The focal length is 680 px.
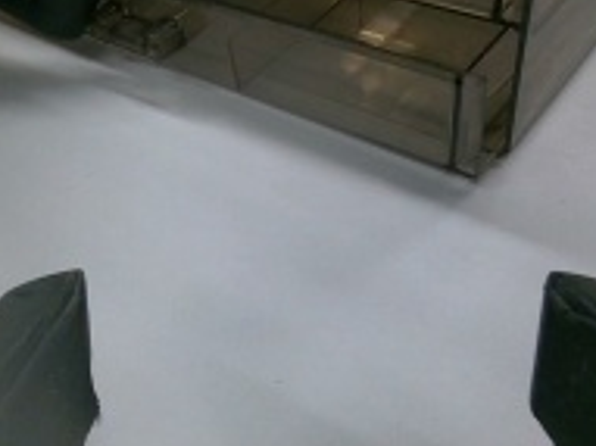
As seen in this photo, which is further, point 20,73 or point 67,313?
point 20,73

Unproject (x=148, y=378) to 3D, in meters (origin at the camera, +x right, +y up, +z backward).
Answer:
(-0.034, -0.036, -0.151)

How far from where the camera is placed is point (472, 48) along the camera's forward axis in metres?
0.17

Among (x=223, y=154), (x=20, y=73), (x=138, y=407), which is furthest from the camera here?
(x=20, y=73)

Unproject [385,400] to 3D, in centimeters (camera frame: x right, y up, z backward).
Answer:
(1.8, -3.7, -14.1)

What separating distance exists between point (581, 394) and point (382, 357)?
0.213 ft

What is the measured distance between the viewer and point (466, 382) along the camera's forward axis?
0.466ft

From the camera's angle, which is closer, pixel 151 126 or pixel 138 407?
pixel 138 407

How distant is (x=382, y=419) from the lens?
13.9 cm

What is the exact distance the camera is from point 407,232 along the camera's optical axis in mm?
171

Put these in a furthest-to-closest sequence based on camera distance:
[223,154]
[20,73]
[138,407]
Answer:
[20,73] > [223,154] > [138,407]

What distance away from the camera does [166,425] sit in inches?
5.63

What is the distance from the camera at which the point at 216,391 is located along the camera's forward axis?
0.483ft

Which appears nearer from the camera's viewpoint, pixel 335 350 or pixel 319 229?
pixel 335 350

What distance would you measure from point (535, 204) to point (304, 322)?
0.07 m

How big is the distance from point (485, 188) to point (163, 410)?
97mm

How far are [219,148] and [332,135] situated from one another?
0.108 feet

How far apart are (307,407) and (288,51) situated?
0.11 meters

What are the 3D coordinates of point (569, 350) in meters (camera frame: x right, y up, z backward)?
(0.034, -0.016, -0.088)

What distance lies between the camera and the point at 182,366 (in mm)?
153

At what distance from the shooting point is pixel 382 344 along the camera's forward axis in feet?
0.49

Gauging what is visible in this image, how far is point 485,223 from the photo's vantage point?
0.17 metres
